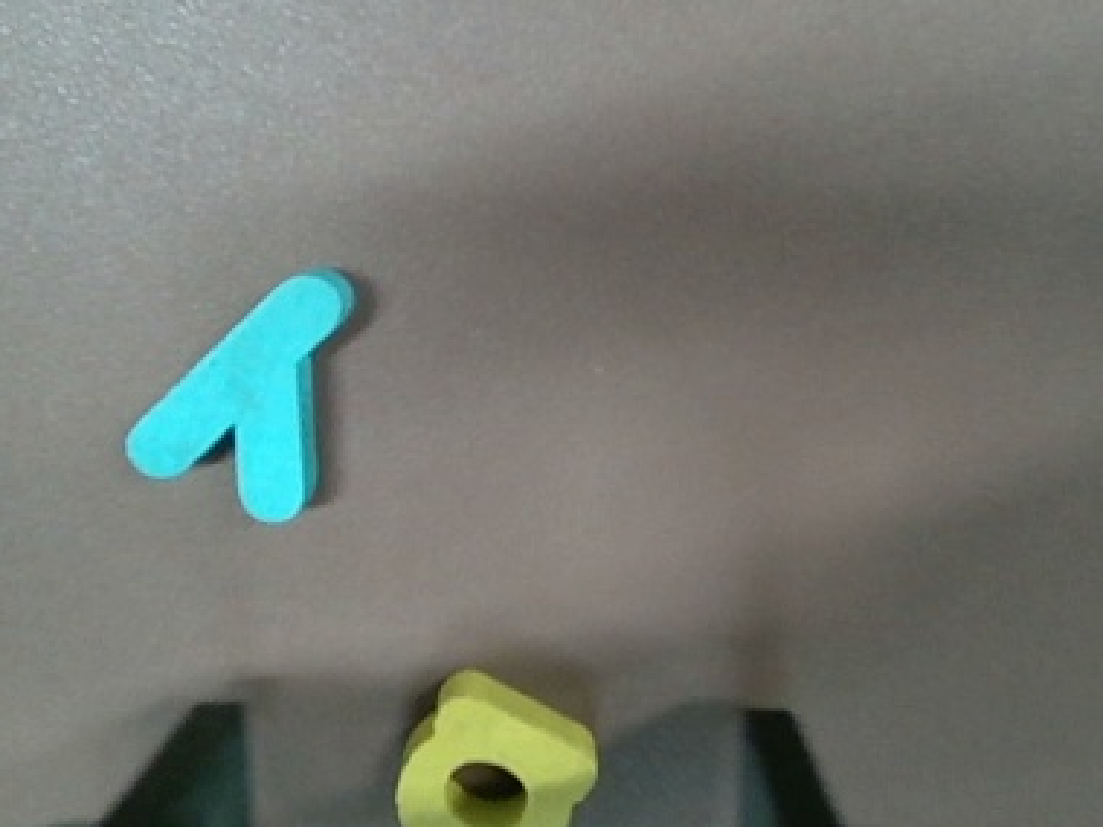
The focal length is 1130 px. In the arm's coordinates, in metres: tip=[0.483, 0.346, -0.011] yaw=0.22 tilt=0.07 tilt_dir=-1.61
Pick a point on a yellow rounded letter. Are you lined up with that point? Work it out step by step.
Yellow rounded letter: at (489, 773)
Spot straight below the gripper: (502, 761)
Offset right in the image ≈ -0.002 m
Offset up in the image ≈ 0.000 m
Image right, in the arm's axes = (cos(yaw), sin(yaw)) = (cos(0.22), sin(0.22)) = (0.976, 0.218)
Image up, in the arm's axes = (-sin(yaw), cos(yaw)) = (-0.218, 0.976)
Move = offset right * image right + offset up * image up = -0.002 * (0.976, 0.218) + 0.000 * (-0.218, 0.976) = (-0.002, 0.000) m
Target = tip + move = (0.483, 0.346) + (-0.002, 0.000) = (0.481, 0.346) m
Length of the move = sqrt((-0.002)^2 + 0.000^2) = 0.002 m
Lined up (within 0.02 m)? 0.002 < 0.02, so yes
